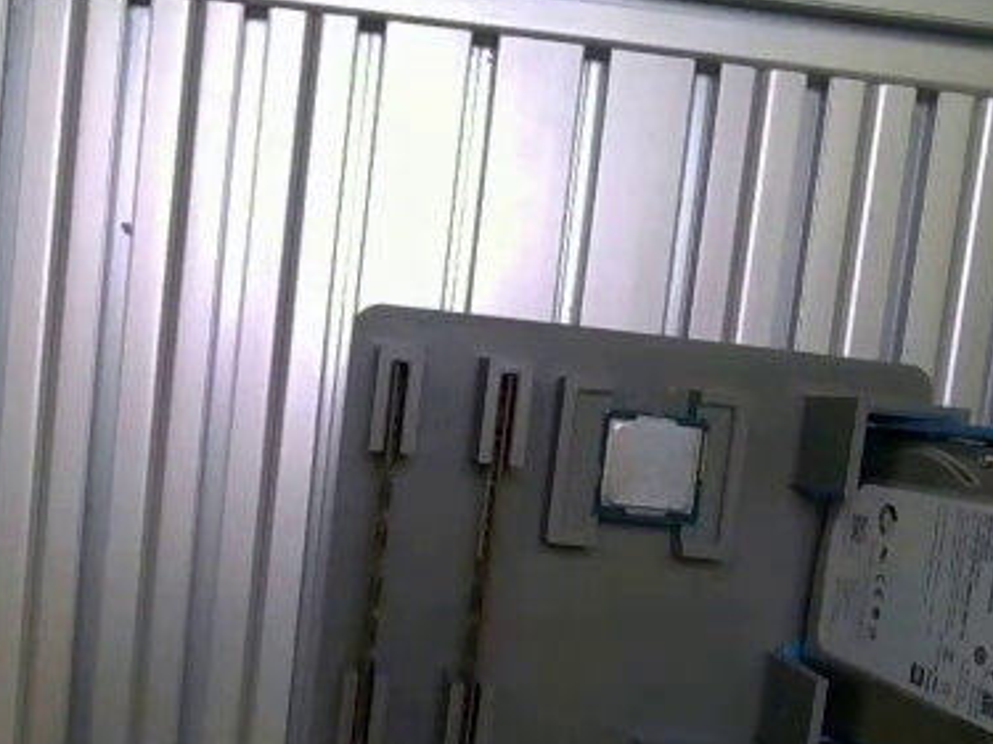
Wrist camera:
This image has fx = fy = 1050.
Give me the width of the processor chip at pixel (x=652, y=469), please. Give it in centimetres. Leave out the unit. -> 3.3
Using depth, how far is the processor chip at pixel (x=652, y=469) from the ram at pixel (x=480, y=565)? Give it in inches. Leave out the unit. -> 2.6
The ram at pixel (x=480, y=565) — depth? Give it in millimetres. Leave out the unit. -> 358
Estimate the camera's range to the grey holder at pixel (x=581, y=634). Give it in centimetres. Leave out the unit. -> 36.6
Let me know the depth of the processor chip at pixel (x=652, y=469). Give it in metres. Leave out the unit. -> 0.351
